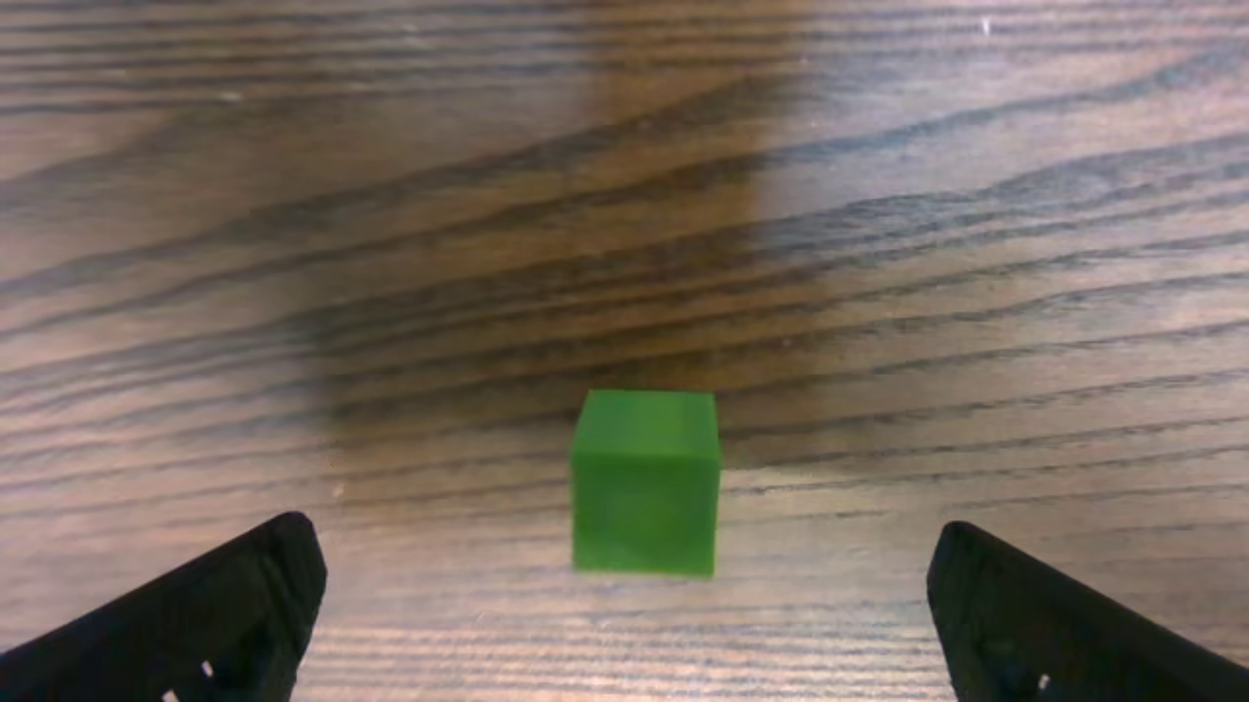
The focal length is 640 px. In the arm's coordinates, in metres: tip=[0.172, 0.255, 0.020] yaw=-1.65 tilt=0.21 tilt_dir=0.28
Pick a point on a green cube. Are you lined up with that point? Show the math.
Green cube: at (644, 480)
Where the gripper would land: (628, 517)
Offset right in the image ~ 0.002 m
Offset up in the image ~ 0.007 m
Image right, in the arm's axes = (cos(yaw), sin(yaw)) = (cos(-1.65), sin(-1.65)) = (-0.079, -0.997)
Image up, in the arm's axes = (-sin(yaw), cos(yaw)) = (0.997, -0.079)
Move = offset right * image right + offset up * image up = 0.002 * (-0.079, -0.997) + 0.007 * (0.997, -0.079) = (0.007, -0.003) m
Goal = tip + move = (0.172, 0.255) + (0.007, -0.003) = (0.179, 0.252) m
Length of the move = sqrt(0.007**2 + (-0.003)**2) = 0.008 m
Lined up (within 0.02 m)? 0.008 < 0.02, so yes
